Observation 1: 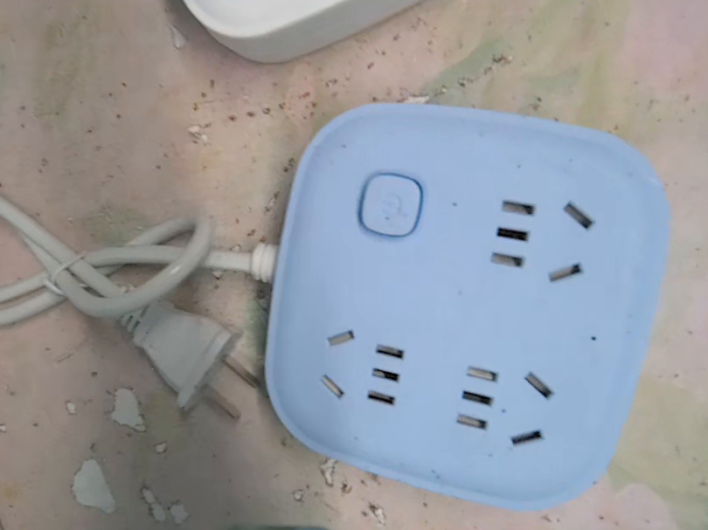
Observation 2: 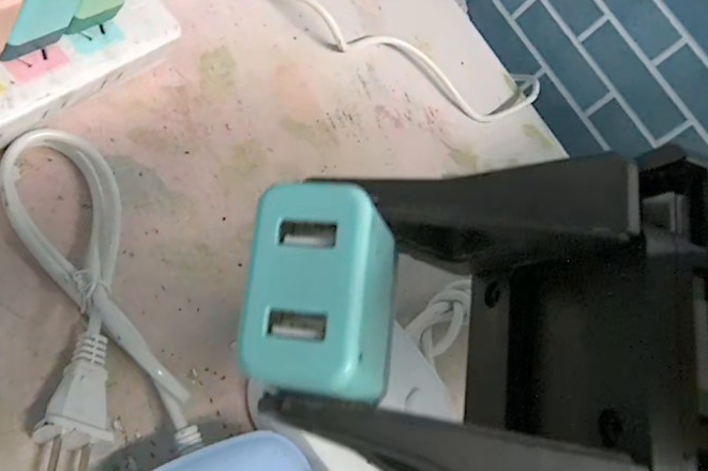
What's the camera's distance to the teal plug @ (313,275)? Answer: 15.1cm
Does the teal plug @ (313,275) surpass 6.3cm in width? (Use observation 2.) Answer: no
